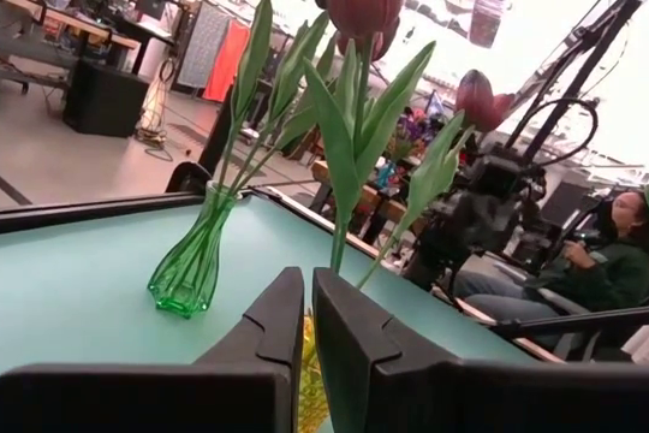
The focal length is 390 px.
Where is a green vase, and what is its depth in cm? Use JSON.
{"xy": [183, 280], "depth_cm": 37.3}
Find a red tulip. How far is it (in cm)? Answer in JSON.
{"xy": [484, 107], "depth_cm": 31.1}
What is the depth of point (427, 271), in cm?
68.4
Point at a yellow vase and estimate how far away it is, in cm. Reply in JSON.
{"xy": [314, 407], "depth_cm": 27.1}
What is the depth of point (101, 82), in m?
3.204
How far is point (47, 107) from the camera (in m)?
3.468
